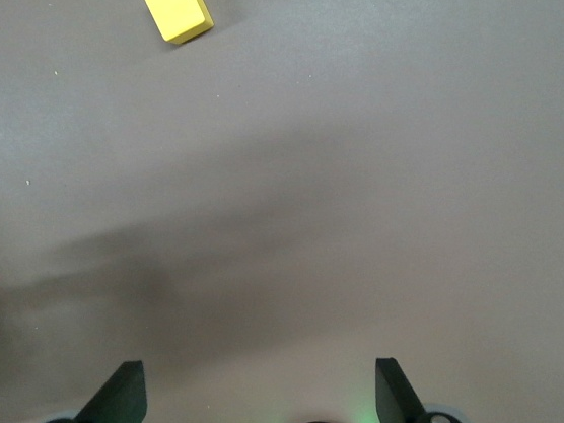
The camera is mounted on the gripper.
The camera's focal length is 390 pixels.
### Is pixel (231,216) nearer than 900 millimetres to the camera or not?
Yes.

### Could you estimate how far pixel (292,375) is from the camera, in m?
About 0.615 metres.

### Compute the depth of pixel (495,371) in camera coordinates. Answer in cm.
About 59.2 centimetres.

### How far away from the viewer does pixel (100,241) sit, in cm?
About 55.6 centimetres.

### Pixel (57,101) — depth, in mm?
About 496 millimetres.

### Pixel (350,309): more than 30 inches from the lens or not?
No.

